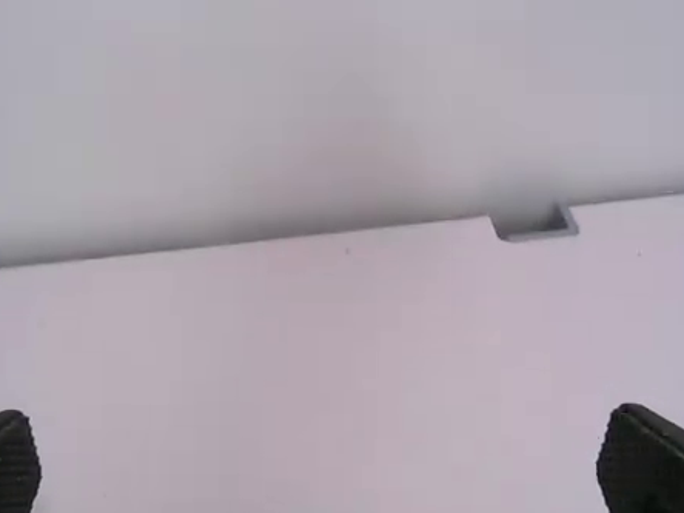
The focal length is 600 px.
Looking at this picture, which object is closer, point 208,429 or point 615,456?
point 615,456

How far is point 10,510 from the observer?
0.09 meters

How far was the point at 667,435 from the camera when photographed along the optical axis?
0.271 ft

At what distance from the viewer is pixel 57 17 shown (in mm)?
364

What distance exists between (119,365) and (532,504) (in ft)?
0.93

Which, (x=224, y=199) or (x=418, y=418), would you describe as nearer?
(x=418, y=418)

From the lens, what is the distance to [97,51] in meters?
0.38

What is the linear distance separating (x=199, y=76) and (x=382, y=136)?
0.15 metres

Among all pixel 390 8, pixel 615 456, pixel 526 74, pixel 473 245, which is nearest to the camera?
pixel 615 456

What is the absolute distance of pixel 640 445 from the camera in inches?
3.43

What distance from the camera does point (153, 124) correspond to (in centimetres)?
43.2

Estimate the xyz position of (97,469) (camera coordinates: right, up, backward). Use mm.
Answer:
(-153, -133, -376)

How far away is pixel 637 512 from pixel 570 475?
12.08 inches

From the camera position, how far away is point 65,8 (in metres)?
0.36

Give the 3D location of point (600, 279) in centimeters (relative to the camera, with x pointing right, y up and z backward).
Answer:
(19.3, -1.7, -46.0)

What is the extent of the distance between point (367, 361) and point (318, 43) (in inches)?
8.64

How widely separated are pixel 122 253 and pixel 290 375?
210mm

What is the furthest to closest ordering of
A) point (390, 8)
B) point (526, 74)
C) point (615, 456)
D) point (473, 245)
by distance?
point (473, 245) → point (526, 74) → point (390, 8) → point (615, 456)

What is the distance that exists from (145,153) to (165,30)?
0.345ft

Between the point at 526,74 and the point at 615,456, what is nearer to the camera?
the point at 615,456

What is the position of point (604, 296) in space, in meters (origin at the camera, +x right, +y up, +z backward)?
(0.192, -0.029, -0.450)

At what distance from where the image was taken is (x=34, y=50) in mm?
378

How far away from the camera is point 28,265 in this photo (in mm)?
491
